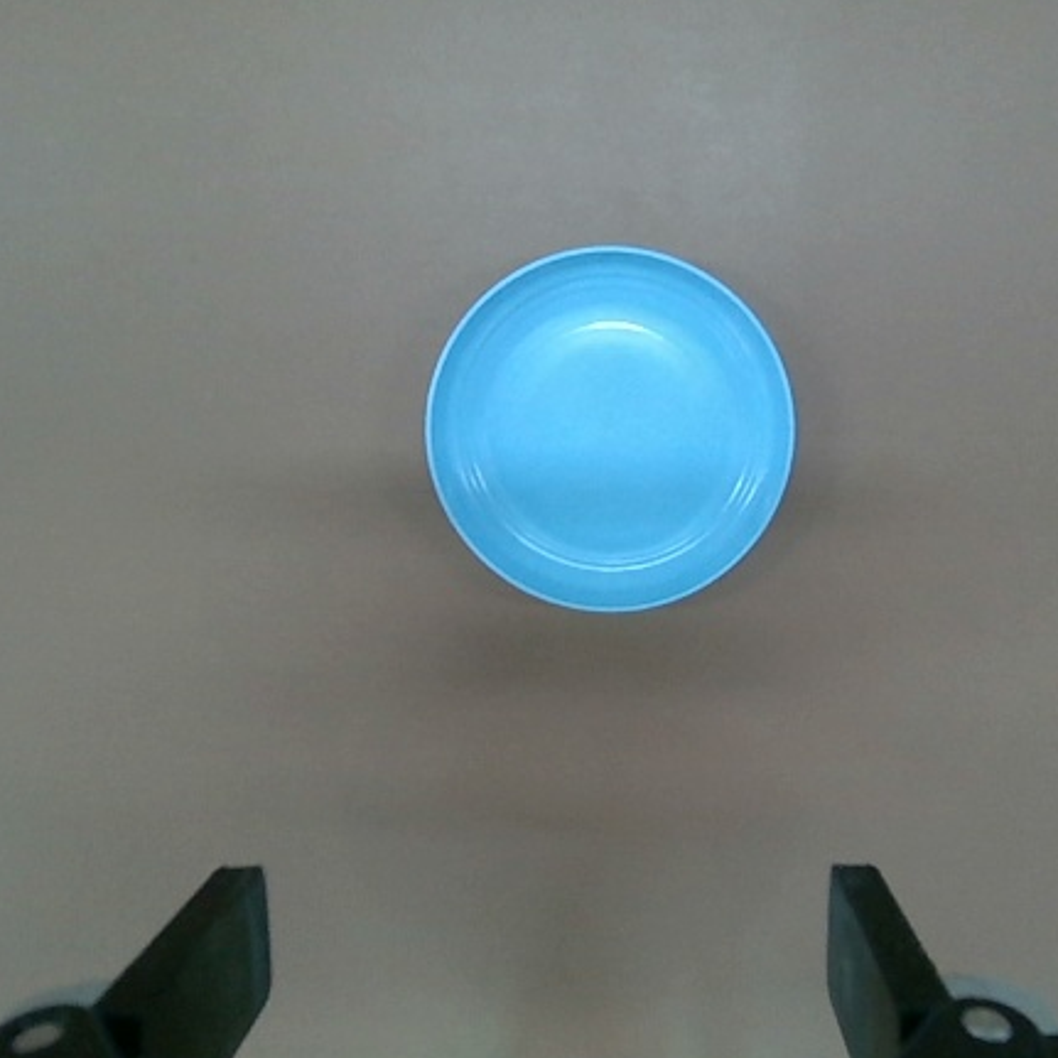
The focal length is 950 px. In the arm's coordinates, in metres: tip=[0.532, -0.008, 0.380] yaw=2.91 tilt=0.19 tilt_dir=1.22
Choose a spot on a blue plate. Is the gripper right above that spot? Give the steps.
Blue plate: pixel (612, 411)
Spot straight below the gripper: (607, 449)
Offset right in the picture: about 0.003 m
Offset up in the picture: about 0.021 m
Picture right, in the arm's axes = (cos(yaw), sin(yaw)) = (cos(2.91), sin(2.91)) = (-0.973, 0.230)
Picture up, in the arm's axes = (-sin(yaw), cos(yaw)) = (-0.230, -0.973)
Move = offset right * picture right + offset up * picture up = 0.003 * (-0.973, 0.230) + 0.021 * (-0.230, -0.973) = (-0.008, -0.020) m
Target = tip + move = (0.532, -0.008) + (-0.008, -0.020) = (0.524, -0.028) m
Length of the move = sqrt((-0.008)^2 + (-0.020)^2) = 0.022 m
Lined up (within 0.02 m)? 0.022 >= 0.02, so no
